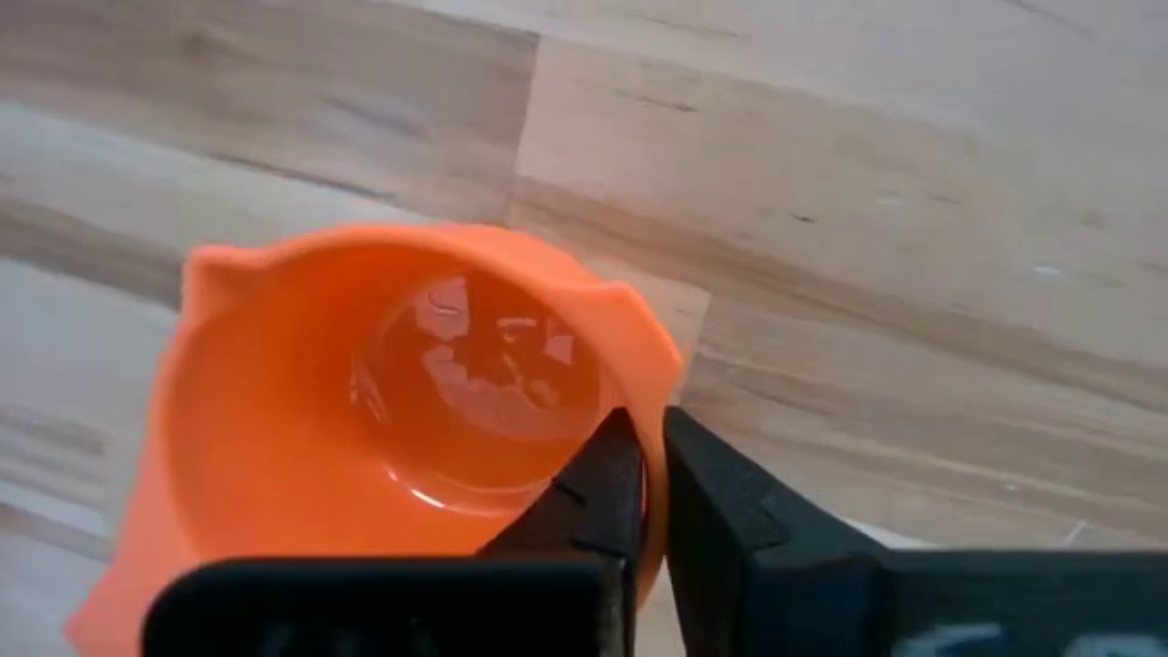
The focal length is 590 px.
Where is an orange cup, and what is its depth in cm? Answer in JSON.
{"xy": [404, 362], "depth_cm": 13.7}
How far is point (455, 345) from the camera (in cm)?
13.7
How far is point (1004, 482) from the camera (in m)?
0.131
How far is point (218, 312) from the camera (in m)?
0.099
